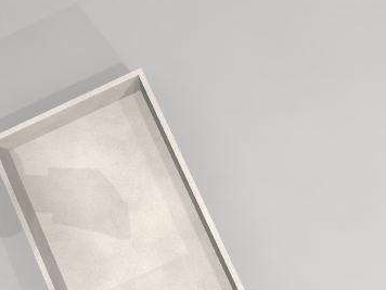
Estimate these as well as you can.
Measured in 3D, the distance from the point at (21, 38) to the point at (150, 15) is 8.4 cm.
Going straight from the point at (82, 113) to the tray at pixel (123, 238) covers 8.0 cm.
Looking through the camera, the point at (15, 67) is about 27.6 cm away.
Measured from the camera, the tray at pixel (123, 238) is 25.7 cm away.
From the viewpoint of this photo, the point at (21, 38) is 28.0 cm away.
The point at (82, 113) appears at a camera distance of 26.4 cm.
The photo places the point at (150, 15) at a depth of 28.9 cm.
